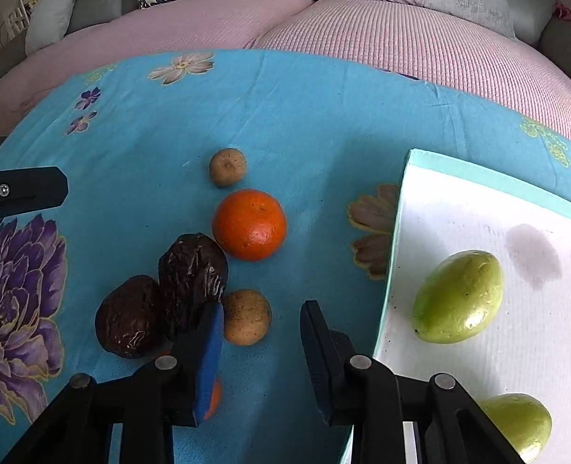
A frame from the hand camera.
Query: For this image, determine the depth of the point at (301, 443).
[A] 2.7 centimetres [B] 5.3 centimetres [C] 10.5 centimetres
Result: [C]
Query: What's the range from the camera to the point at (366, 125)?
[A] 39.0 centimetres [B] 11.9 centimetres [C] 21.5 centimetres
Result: [C]
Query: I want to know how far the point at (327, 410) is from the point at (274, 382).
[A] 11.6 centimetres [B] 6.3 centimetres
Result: [B]
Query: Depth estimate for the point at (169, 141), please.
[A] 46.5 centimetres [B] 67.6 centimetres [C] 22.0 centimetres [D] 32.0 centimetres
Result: [C]
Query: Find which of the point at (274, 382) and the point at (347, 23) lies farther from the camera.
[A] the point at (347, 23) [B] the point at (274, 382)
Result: [A]
